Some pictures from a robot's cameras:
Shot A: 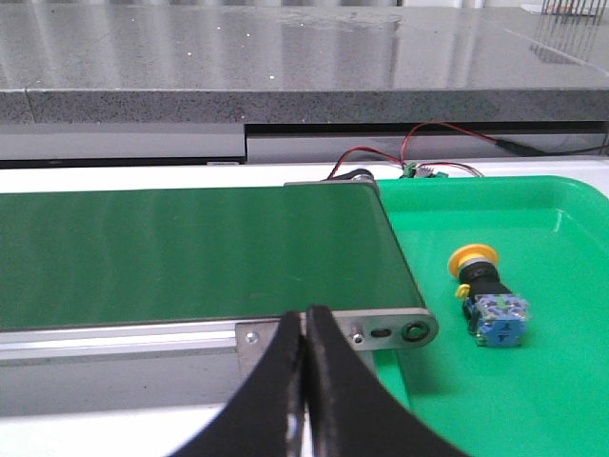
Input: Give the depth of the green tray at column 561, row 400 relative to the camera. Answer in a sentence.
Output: It's roughly 11.6 inches from the lens.
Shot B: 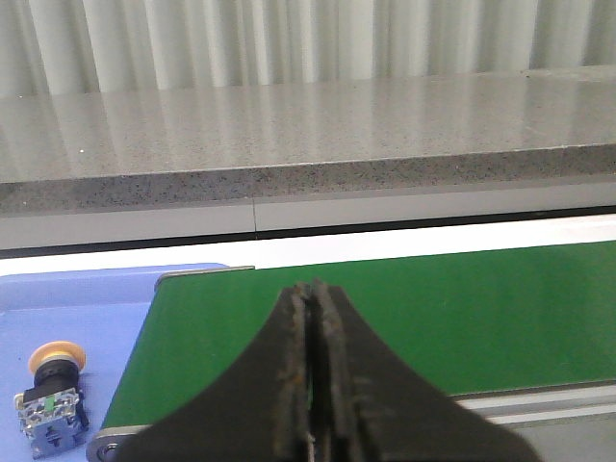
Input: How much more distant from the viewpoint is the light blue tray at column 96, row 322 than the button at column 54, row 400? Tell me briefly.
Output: About 4.7 inches further away.
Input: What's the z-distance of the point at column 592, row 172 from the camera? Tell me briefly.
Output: About 22.5 inches.
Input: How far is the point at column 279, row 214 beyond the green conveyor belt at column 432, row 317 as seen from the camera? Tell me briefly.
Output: Just about 10.1 inches.
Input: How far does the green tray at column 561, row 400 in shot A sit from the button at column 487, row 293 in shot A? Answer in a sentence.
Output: It's about 3.1 inches.
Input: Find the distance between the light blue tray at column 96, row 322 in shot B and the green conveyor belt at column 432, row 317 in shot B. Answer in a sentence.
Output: That's roughly 11.8 inches.
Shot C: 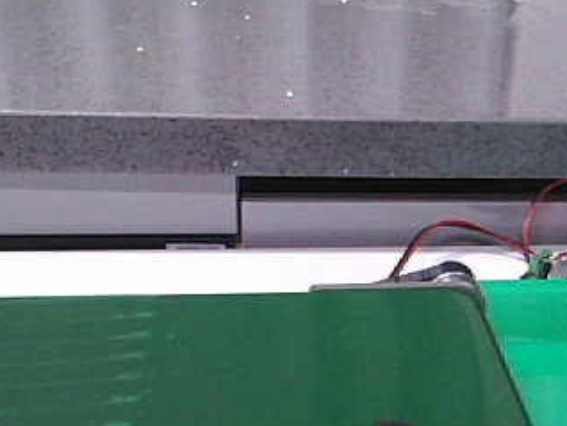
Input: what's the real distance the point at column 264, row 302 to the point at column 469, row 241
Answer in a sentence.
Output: The distance is about 9.6 inches.
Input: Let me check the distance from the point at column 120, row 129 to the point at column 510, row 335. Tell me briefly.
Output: roughly 10.2 inches
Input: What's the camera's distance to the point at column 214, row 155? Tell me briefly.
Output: About 21.5 inches from the camera.
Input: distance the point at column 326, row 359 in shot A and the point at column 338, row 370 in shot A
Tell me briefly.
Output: ~0.2 inches
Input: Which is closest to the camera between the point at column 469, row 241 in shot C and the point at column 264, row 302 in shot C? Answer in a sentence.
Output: That's the point at column 264, row 302 in shot C.
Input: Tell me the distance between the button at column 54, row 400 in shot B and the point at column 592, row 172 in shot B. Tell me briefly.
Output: Just about 23.4 inches.
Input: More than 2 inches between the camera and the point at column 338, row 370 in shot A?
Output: Yep
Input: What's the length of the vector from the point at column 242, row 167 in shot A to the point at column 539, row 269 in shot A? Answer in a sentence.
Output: I'd say 13.2 inches.
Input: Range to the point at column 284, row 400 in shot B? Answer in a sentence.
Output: The depth is 2.6 inches.
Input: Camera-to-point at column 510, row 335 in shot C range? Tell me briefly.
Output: 18.5 inches.
